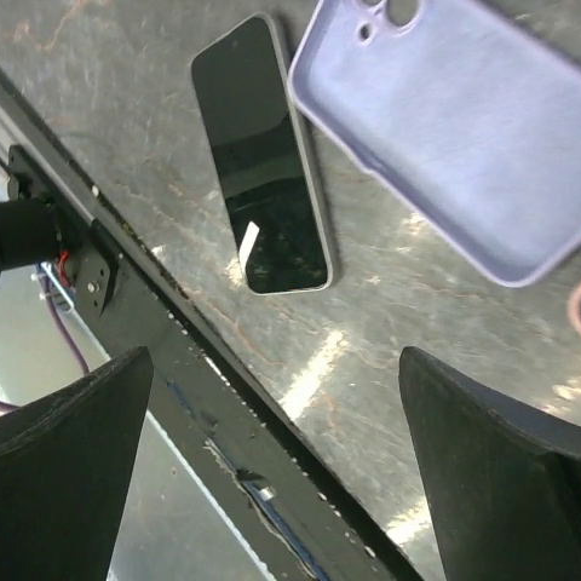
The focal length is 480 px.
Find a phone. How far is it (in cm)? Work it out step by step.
Position in the image: (254, 127)
Opposite edges: (230, 32), (296, 290)
Size in pixels = sqrt((296 - 230)**2 + (290 - 32)**2) = 266 px
Actual size ~ 14.5 cm
Depth = focal length * actual size / size in pixels = 480 * 14.5 / 266 = 26.2 cm
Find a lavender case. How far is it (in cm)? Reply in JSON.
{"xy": [494, 136], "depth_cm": 18.7}
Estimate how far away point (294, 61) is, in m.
0.234
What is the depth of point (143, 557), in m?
0.544
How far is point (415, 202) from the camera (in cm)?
21.0
